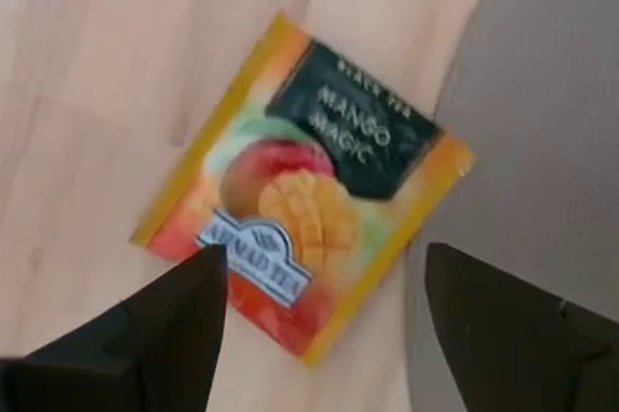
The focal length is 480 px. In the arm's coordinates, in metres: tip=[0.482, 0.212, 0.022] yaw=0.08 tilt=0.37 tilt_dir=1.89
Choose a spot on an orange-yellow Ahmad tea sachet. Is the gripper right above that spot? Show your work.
Orange-yellow Ahmad tea sachet: pixel (313, 175)
Going straight down, the gripper lands at: (330, 255)
Offset right in the picture ≈ -0.004 m
Offset up in the picture ≈ 0.021 m
Picture right, in the arm's axes = (cos(yaw), sin(yaw)) = (cos(0.08), sin(0.08)) = (0.997, 0.080)
Picture up, in the arm's axes = (-sin(yaw), cos(yaw)) = (-0.080, 0.997)
Move = offset right * picture right + offset up * picture up = -0.004 * (0.997, 0.080) + 0.021 * (-0.080, 0.997) = (-0.006, 0.021) m
Goal = tip + move = (0.482, 0.212) + (-0.006, 0.021) = (0.476, 0.233) m
Distance to move = sqrt((-0.006)^2 + 0.021^2) = 0.022 m
Lined up (within 0.02 m)? 0.022 >= 0.02, so no
